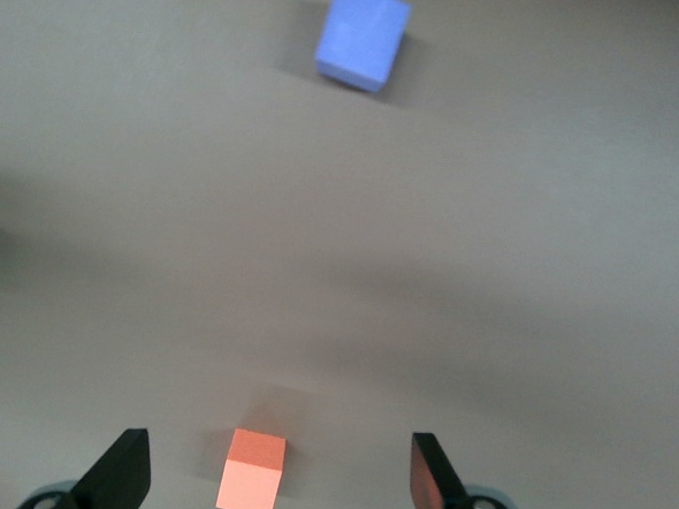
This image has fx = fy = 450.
After releasing the orange block seen at (253,469), which way in the camera image should the wrist move to get to the blue block seen at (363,31), right or left?
right
Which of right or left would make the claim 'the orange block seen at (253,469) isn't on the gripper's ___' the truth, judging by the camera view?
right
Suppose a hand presses on the camera-view left side of the blue block seen at (363,31) and shoves it sideways; will the blue block seen at (363,31) go toward the gripper or away from the gripper?
away from the gripper
